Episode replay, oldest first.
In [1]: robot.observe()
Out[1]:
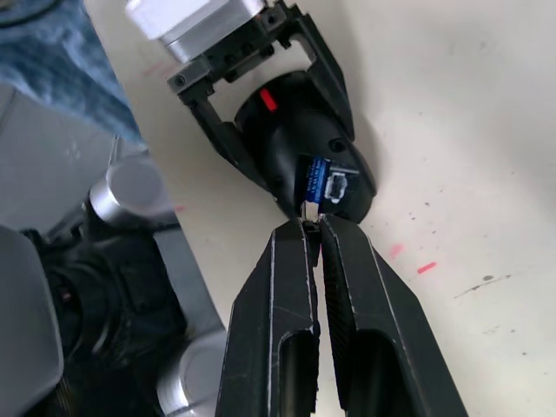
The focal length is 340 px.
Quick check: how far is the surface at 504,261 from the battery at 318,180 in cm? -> 11.4
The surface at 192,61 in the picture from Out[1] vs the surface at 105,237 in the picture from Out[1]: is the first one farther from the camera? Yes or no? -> No.
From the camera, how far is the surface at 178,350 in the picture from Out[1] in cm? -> 40.6
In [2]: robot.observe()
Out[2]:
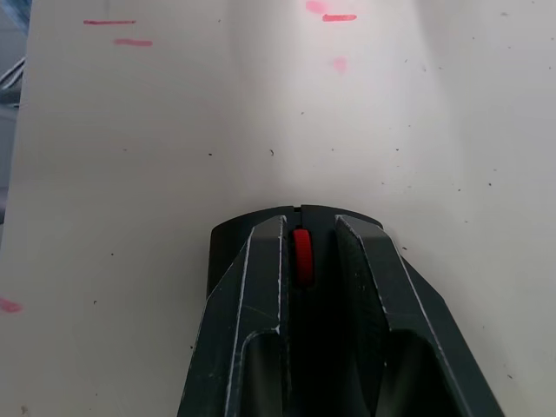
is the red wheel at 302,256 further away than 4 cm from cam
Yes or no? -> Yes.
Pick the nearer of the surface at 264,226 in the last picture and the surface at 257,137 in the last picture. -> surface at 264,226 in the last picture
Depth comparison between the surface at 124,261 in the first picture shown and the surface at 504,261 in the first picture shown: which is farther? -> surface at 124,261 in the first picture shown
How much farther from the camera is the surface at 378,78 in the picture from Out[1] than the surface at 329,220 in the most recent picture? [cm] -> 11.7
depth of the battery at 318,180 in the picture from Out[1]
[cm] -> 20.5
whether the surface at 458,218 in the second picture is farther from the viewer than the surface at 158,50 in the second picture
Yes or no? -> No.
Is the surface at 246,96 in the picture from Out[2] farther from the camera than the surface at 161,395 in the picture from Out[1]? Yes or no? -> No.
